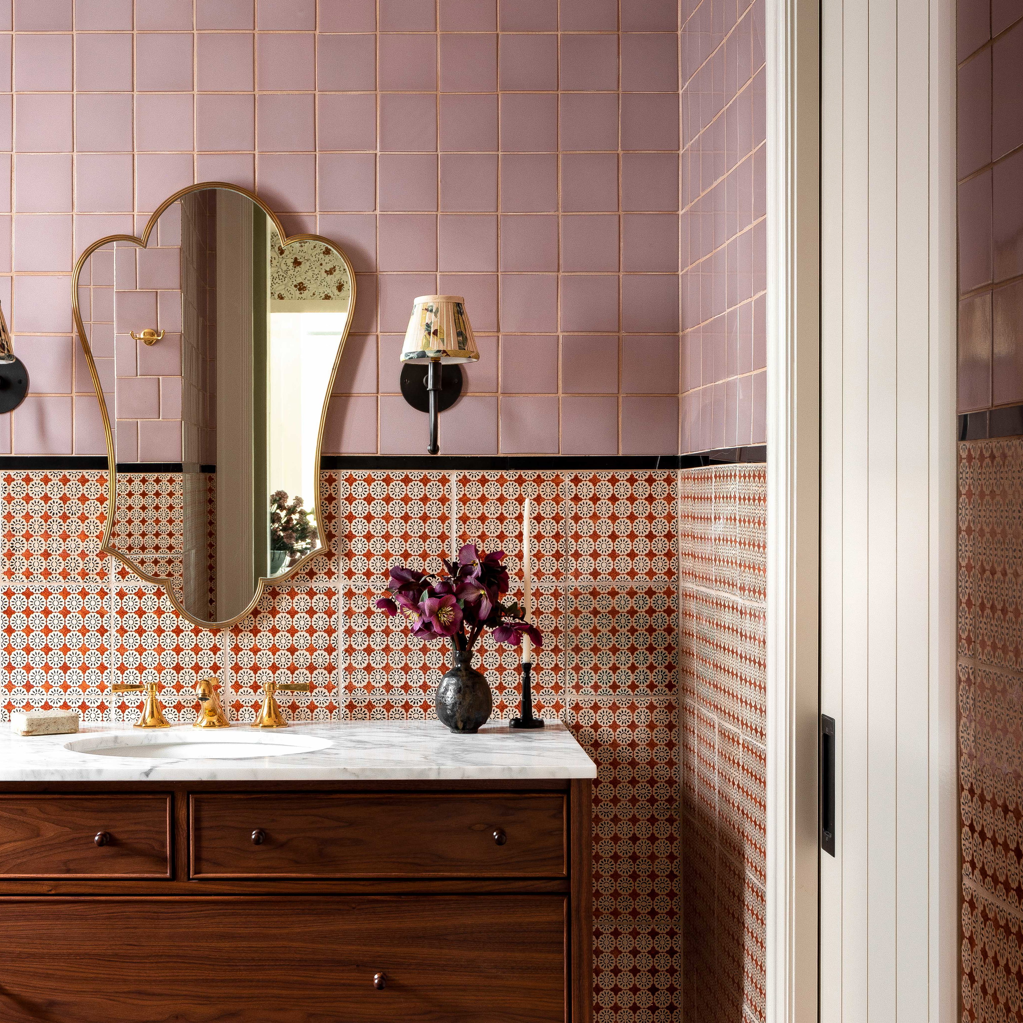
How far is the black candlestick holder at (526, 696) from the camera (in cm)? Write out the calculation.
Edges: (527, 661), (527, 729)
True size ≈ 13.8 cm
Apparent size = 729 − 661 = 68 px
Focal length ≈ 1280 px
Depth = focal length × true size ÷ apparent size = 1280 × 13.8 ÷ 68 = 259.8 cm
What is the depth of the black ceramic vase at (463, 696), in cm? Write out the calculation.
Edges: (463, 650), (463, 732)
True size ≈ 16.2 cm
Apparent size = 732 − 650 = 82 px
Depth = focal length × true size ÷ apparent size = 1280 × 16.2 ÷ 82 = 252.9 cm
